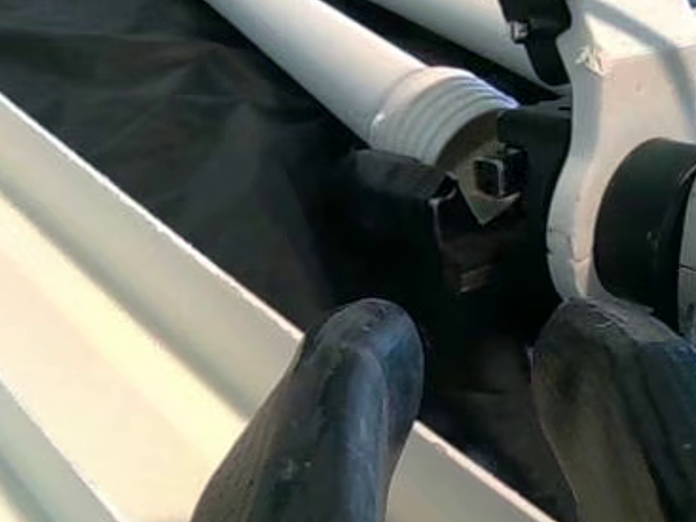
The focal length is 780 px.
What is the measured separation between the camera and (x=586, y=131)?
0.20 m

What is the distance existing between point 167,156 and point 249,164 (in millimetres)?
32

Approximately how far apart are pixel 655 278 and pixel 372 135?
0.12 m

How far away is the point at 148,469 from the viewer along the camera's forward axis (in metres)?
0.19

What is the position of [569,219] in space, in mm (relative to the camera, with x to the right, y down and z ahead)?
(61, -11, 206)

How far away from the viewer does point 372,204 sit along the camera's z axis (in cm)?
24.9

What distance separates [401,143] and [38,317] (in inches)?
5.05

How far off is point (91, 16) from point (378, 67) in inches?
6.56

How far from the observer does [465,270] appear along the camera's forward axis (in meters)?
0.23

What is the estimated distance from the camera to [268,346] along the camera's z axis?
0.648 ft

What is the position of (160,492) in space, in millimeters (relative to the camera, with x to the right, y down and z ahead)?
(-44, 54, 184)

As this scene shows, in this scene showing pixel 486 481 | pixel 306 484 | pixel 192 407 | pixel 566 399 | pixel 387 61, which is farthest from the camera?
pixel 387 61

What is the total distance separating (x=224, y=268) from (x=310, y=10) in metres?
0.15

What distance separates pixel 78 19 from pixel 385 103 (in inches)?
7.05

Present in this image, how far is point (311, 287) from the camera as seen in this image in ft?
0.82

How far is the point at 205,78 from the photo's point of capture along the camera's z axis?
34.2cm

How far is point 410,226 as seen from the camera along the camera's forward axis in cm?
23.5

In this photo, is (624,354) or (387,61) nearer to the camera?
(624,354)

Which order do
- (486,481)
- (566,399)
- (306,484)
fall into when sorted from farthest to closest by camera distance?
(486,481), (566,399), (306,484)

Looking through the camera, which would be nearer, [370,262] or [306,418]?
[306,418]

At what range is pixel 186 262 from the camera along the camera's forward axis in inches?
8.38

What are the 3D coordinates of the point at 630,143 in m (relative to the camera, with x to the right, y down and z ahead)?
(0.079, -0.033, 0.208)

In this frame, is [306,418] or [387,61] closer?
[306,418]
